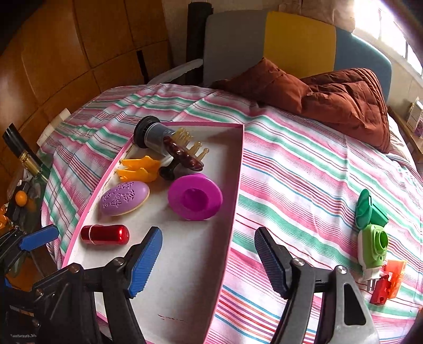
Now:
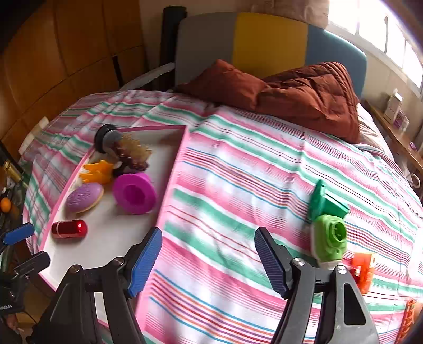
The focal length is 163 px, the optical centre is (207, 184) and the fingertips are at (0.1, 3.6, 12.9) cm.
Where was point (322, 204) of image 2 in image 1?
[370, 214]
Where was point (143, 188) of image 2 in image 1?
[208, 192]
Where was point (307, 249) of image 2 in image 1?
[355, 256]
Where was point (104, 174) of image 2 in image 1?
[150, 172]
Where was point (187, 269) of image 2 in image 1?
[256, 281]
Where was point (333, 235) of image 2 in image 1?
[379, 243]
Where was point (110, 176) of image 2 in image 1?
[157, 175]
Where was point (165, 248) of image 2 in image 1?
[231, 259]
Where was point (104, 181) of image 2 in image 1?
[148, 180]
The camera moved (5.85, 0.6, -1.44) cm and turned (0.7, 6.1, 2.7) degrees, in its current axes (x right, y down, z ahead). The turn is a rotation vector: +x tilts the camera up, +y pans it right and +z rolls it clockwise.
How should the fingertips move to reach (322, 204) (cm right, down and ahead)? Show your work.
In image 1: (370, 214)
Lens distortion: too large to triangulate
Depth by eye ≈ 16.6 cm
Right of the camera ≈ 14.4 cm
Down from the camera ≈ 2.5 cm
From the fingertips = (right, down, depth) − fingertips = (14.4, 2.5, 16.6) − (0.1, 3.6, 12.9) = (14.3, -1.1, 3.7) cm
Would closing now pinch that exact spot? no
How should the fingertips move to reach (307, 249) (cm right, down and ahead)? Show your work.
In image 1: (355, 256)
Lens distortion: too large to triangulate
Depth by eye ≈ 16.6 cm
Right of the camera ≈ 12.7 cm
Down from the camera ≈ 8.2 cm
From the fingertips = (right, down, depth) − fingertips = (12.7, 8.2, 16.6) − (0.1, 3.6, 12.9) = (12.6, 4.6, 3.7) cm
Would closing now pinch that exact spot? no
